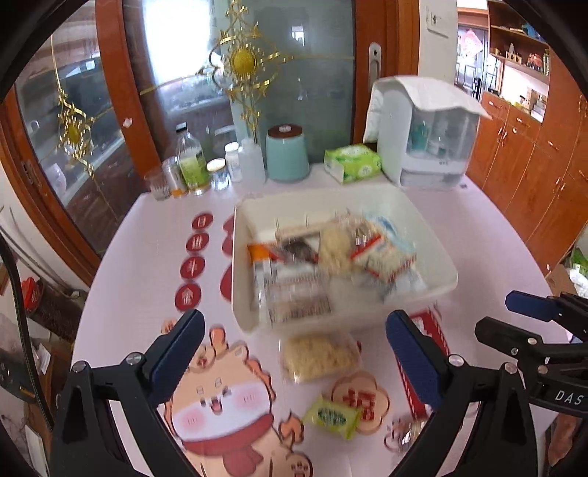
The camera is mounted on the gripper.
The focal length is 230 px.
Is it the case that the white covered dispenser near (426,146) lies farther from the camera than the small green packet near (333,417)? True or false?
True
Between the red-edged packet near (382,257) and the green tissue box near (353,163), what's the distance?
Around 313 millimeters
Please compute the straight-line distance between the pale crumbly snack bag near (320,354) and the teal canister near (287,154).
Around 448 millimeters
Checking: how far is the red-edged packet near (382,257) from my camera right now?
Around 313 millimeters
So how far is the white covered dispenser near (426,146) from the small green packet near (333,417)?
Around 588 millimeters
